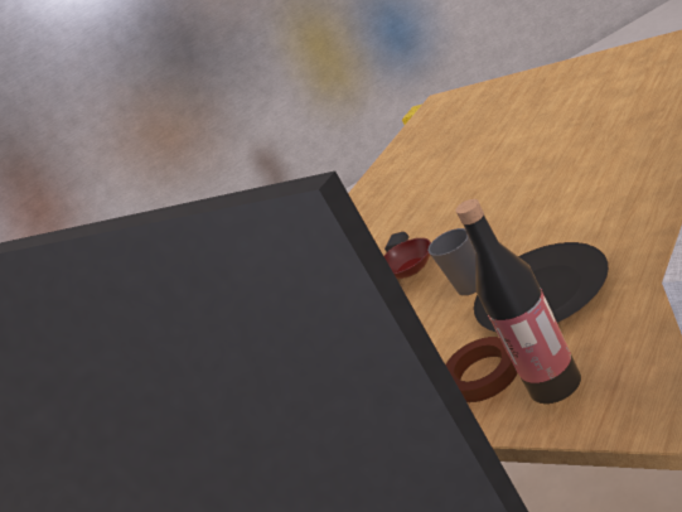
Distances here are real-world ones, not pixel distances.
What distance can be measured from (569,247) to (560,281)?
80 millimetres

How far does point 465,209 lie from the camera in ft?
3.308

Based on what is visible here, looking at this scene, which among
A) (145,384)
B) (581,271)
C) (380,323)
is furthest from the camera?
(581,271)

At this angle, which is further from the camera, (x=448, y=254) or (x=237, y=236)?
(x=448, y=254)

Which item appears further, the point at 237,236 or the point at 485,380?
the point at 485,380

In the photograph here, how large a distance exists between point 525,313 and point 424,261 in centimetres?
52.0

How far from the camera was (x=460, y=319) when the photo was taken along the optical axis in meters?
1.382

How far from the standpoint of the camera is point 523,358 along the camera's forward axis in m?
1.080

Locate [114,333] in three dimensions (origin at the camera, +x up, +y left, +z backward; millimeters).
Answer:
(-64, 187, -717)

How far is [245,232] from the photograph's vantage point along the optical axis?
1.793 feet

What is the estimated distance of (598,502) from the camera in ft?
6.968

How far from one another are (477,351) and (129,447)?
58.1 centimetres

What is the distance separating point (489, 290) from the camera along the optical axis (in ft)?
3.405

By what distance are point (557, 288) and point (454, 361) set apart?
0.691 ft

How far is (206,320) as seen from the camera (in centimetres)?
63.6

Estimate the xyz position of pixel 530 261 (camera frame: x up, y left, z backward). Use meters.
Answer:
(-0.010, -0.318, -1.401)

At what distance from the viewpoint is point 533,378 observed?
1095mm
